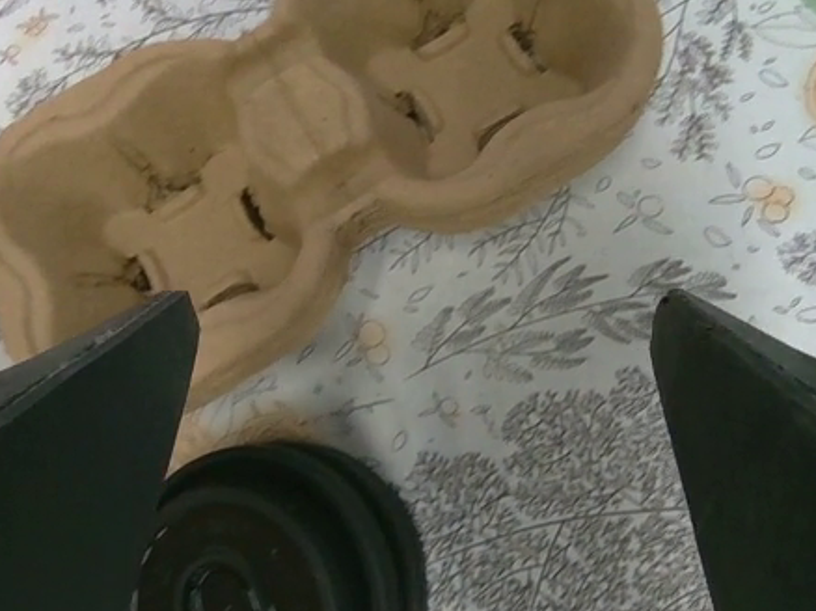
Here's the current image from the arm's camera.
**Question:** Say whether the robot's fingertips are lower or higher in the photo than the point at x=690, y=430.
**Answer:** higher

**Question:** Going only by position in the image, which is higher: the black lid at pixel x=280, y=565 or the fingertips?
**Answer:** the fingertips

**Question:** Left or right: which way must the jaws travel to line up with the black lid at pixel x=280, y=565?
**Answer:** left

